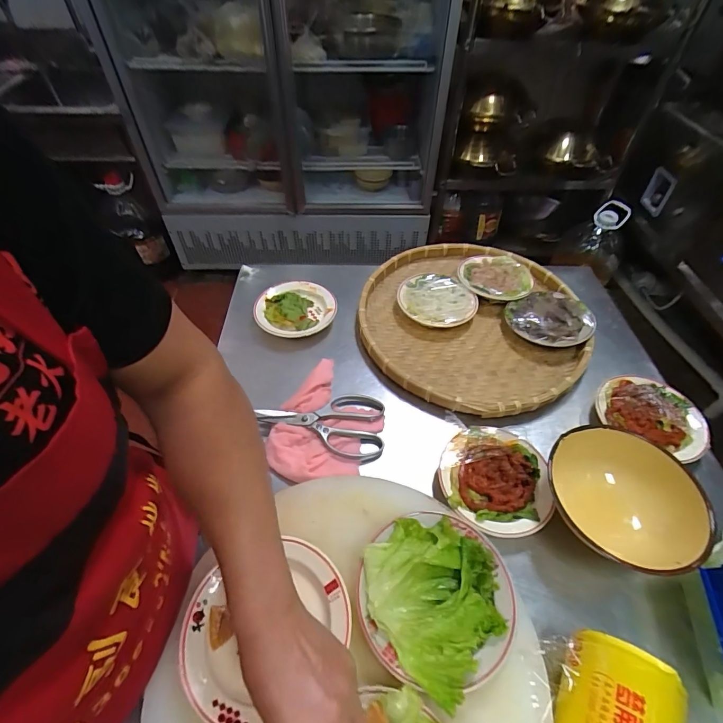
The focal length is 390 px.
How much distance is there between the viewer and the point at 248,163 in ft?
3.596

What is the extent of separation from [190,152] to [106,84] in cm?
21.6

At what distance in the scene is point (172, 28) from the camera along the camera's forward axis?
2.585 ft

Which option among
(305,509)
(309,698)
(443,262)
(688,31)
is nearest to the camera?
(309,698)

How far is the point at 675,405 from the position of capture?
0.563 m

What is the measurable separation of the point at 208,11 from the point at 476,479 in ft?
3.082

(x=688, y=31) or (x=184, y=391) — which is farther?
(x=688, y=31)

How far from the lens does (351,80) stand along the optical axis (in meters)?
0.796

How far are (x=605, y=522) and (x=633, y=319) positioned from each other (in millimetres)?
1353

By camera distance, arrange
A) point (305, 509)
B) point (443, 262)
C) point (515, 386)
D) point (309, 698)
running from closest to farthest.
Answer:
point (309, 698) → point (305, 509) → point (515, 386) → point (443, 262)

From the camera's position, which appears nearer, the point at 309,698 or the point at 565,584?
the point at 309,698

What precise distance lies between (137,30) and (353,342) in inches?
32.26

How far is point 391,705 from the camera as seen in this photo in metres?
0.319

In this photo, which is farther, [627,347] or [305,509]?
[627,347]

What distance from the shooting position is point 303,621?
30.6 cm

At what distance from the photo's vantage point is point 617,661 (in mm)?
347

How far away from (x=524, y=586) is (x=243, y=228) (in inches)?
48.06

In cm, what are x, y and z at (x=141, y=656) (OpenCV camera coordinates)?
(-17.4, 23.3, 30.8)

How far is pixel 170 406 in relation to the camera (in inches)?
12.37

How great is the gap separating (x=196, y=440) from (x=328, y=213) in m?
1.086

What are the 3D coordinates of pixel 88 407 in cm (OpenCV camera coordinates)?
(-13.5, 2.3, 19.2)

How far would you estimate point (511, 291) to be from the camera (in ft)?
2.336

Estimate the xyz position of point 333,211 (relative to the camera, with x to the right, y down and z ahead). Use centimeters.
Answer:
(-9.0, -48.2, 125.4)
